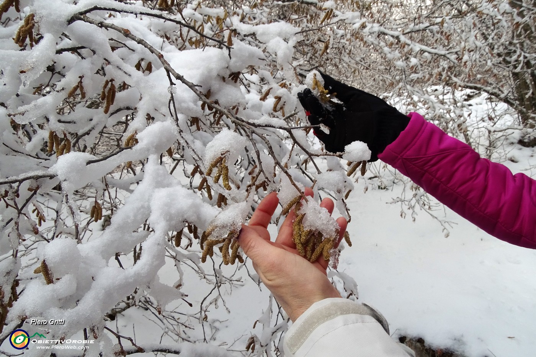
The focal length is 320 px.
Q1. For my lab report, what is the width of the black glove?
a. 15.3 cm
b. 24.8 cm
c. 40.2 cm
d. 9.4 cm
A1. d. 9.4 cm

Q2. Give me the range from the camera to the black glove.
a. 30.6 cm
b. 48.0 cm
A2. b. 48.0 cm

